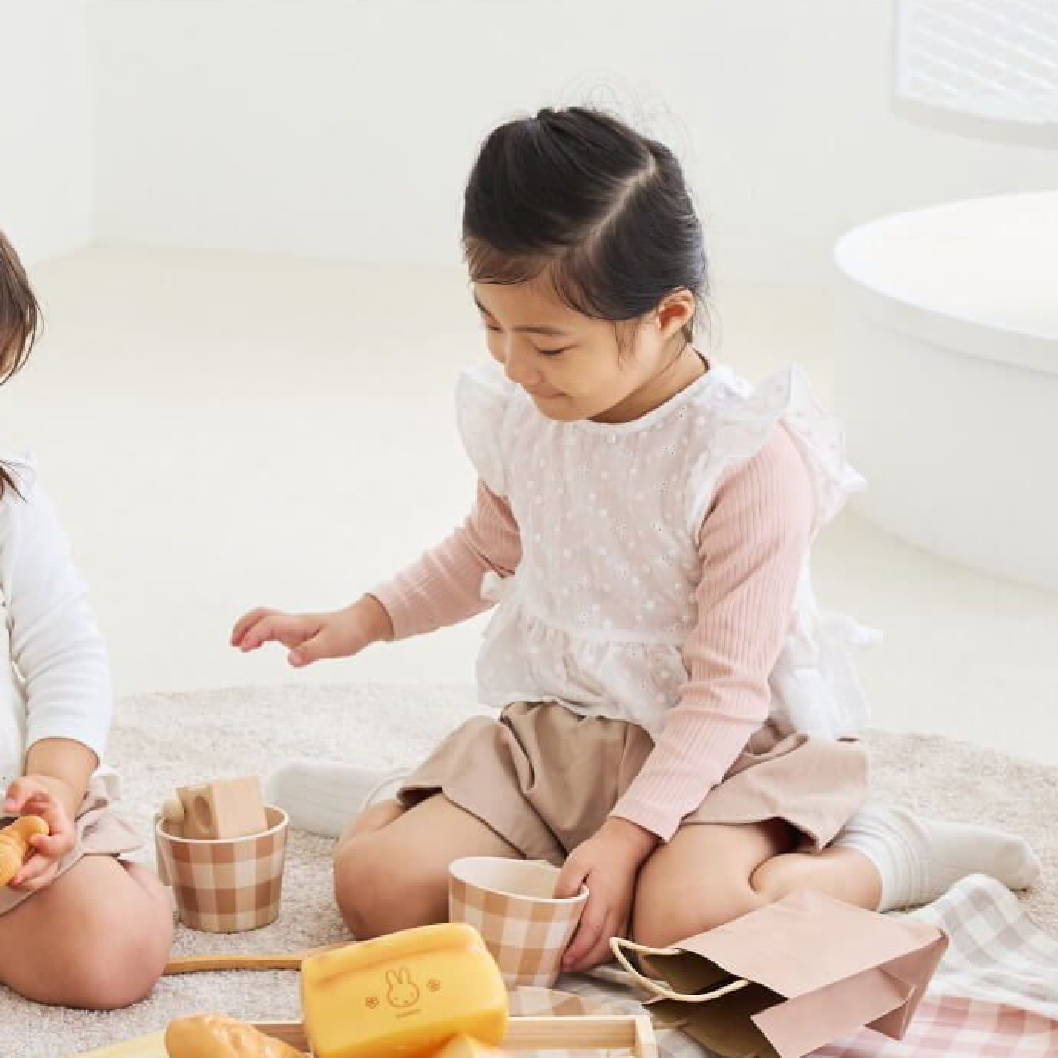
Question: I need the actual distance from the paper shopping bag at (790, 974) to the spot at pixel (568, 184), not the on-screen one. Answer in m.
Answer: 0.50

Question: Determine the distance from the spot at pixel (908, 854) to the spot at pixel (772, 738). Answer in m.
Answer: 0.12

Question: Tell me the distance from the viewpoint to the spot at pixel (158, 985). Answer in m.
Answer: 2.29

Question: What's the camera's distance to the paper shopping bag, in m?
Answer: 2.08

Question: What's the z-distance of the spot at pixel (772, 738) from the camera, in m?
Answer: 2.34

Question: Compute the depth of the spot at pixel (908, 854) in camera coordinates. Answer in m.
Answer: 2.34

